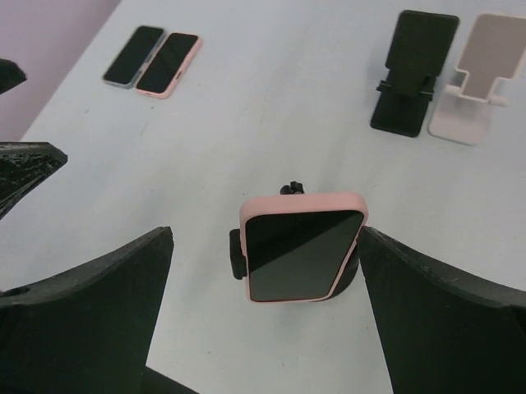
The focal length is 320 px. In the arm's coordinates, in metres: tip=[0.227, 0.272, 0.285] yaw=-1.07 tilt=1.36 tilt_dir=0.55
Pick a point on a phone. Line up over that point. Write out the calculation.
Phone: at (303, 243)
Going straight down, the gripper lands at: (306, 297)
Gap right in the picture: about 0.010 m
Gap up in the picture: about 0.017 m
Picture right, in the arm's axes = (cos(yaw), sin(yaw)) = (cos(-1.07), sin(-1.07)) = (0.480, -0.877)
Picture up, in the arm's axes = (-sin(yaw), cos(yaw)) = (0.877, 0.480)
Move = gap right * picture right + gap up * picture up = 0.010 * (0.480, -0.877) + 0.017 * (0.877, 0.480) = (0.020, -0.001) m
Goal = tip + move = (0.227, 0.272) + (0.020, -0.001) = (0.247, 0.271) m
Length of the move = sqrt(0.020^2 + (-0.001)^2) = 0.02002 m
Lined up already (within 0.02 m)? 0.02002 >= 0.02, so no
